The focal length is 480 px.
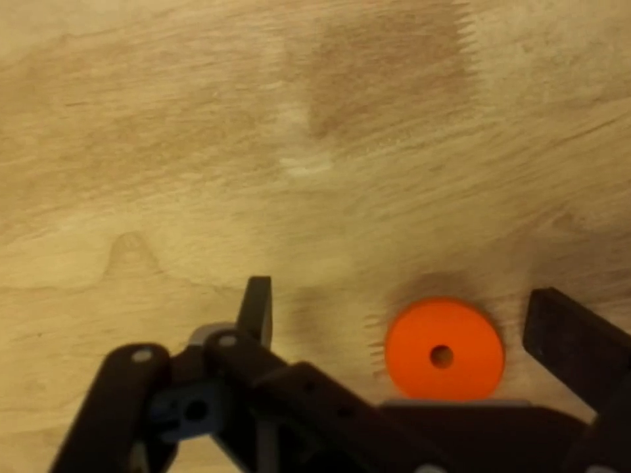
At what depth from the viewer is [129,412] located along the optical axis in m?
0.089

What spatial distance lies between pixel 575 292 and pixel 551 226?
2.2 centimetres

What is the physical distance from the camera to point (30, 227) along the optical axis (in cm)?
19.3

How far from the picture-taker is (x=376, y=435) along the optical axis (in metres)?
0.077

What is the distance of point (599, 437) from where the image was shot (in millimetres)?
77

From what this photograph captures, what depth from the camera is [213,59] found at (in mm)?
176

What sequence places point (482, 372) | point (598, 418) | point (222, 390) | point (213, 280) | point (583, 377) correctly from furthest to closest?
1. point (213, 280)
2. point (482, 372)
3. point (583, 377)
4. point (222, 390)
5. point (598, 418)

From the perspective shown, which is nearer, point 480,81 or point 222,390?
point 222,390

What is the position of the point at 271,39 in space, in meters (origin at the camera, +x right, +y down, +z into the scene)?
(-0.016, -0.070, 0.172)

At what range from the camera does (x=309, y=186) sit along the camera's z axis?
0.559 ft

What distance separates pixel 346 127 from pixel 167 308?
0.095m

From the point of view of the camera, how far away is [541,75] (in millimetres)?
155

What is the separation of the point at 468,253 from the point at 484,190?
0.021 meters

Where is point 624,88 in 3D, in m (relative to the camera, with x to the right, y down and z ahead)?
(0.095, -0.046, 0.151)

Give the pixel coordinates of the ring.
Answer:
[443,332]

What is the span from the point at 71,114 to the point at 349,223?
0.118m

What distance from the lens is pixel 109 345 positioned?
0.614 ft

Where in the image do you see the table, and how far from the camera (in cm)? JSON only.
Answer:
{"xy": [162, 198], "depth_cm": 18.1}

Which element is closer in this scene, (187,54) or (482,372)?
(482,372)
